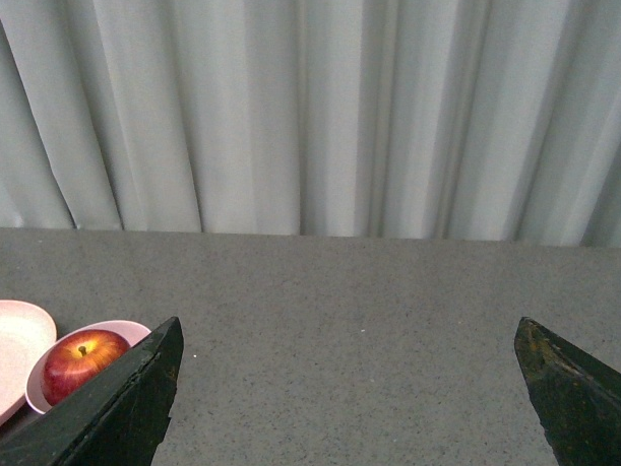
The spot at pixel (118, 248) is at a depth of 67.7 centimeters.
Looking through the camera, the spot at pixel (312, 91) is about 61.7 centimeters away.
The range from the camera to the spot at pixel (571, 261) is 64.3 centimeters.
